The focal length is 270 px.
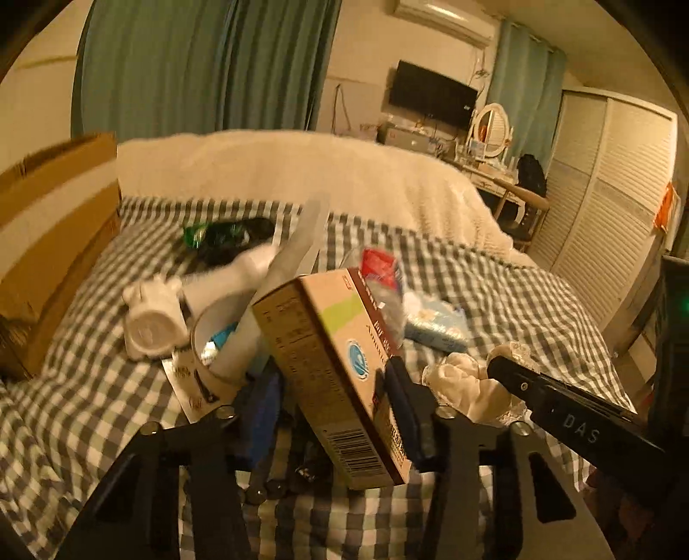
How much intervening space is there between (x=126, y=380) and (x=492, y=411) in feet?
0.789

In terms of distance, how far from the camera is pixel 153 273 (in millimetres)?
218

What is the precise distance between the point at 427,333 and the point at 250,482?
171mm

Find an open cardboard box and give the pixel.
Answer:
(47,241)

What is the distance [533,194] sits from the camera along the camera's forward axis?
46.68 inches

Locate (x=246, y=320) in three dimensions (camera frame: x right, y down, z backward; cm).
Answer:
(-5.6, 1.7, -16.5)

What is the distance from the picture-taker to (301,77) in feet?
5.266

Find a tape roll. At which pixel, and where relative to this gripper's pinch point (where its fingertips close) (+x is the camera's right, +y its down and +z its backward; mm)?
[211, 344], offset (-89, 2, -47)

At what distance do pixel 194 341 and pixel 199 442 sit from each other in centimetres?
11.4

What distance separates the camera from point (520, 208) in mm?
1730

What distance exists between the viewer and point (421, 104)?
5.390ft

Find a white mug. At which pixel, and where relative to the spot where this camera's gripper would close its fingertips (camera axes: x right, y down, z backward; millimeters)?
(150,318), offset (-116, -19, -9)

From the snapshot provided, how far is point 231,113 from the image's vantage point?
175.6 cm

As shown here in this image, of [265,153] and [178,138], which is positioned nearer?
[265,153]

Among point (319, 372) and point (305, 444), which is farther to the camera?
point (305, 444)

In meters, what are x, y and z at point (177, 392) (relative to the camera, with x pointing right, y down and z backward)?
(-0.099, 0.062, -0.139)

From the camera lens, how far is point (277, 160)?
401 millimetres

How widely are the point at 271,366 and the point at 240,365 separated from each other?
0.065 meters

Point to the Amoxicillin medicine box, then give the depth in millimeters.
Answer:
(331, 366), 91 millimeters

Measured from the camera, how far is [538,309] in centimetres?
27.1

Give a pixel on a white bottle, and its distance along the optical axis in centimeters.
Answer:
(232, 275), 20.3 centimeters

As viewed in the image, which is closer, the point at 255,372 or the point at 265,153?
the point at 255,372

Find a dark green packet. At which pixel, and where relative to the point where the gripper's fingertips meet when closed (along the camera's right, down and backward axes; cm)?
(224, 232), offset (-10.8, -9.6, -11.2)
